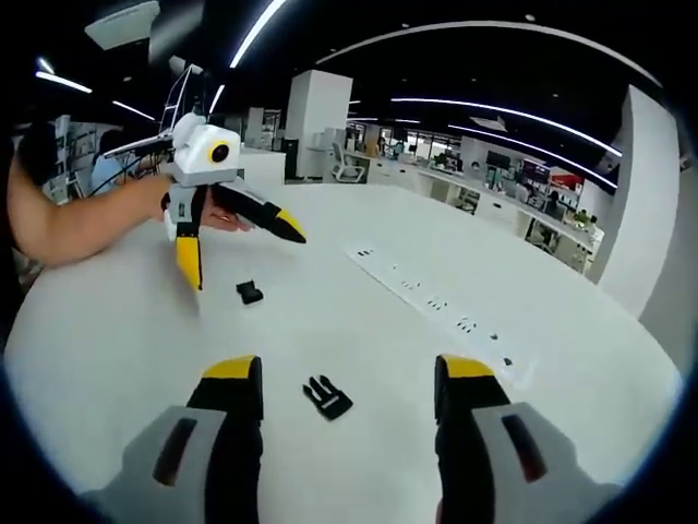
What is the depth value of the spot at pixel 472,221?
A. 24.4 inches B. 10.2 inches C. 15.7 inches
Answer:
A.
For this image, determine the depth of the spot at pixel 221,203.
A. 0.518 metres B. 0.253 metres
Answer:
B.
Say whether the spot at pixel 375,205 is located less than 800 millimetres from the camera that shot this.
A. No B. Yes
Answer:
B.
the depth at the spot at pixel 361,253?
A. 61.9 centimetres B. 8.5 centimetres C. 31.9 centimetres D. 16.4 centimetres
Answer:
C.
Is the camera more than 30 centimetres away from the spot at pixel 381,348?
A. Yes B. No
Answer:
B.
